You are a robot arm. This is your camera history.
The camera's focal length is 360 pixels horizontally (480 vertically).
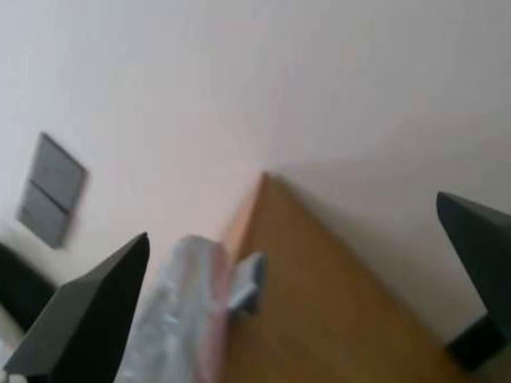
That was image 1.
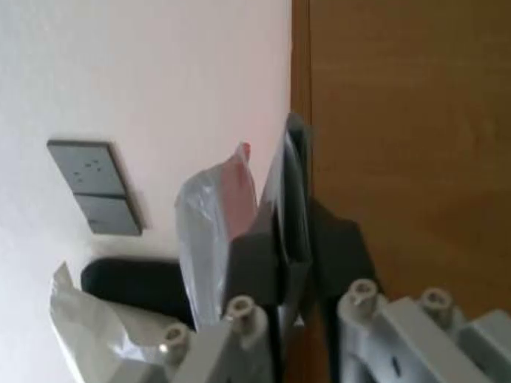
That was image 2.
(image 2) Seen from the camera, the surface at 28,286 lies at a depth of 82.4 centimeters.
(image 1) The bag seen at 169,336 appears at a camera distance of 30.5 centimeters.
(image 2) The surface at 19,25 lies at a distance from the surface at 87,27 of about 7.4 centimeters.
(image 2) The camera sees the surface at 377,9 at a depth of 24.6 centimeters.
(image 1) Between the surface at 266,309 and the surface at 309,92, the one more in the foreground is the surface at 266,309.
